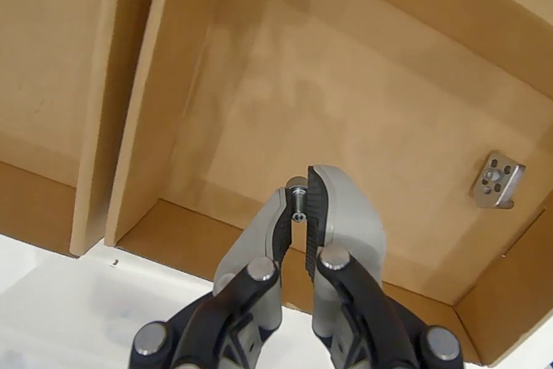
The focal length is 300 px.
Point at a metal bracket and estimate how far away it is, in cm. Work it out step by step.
Location: (496, 180)
Opposite edges: (486, 208), (511, 159)
Apparent size = √((511 - 486)² + (208 - 159)²) = 55 px
Physical size ≈ 4.0 cm
Depth = focal length · physical size / apparent size = 300 · 4.0 / 55 = 21.8 cm
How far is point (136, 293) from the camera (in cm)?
29.1
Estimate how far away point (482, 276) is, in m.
0.279
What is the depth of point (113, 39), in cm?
13.5
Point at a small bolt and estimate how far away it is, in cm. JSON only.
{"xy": [296, 201], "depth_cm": 12.6}
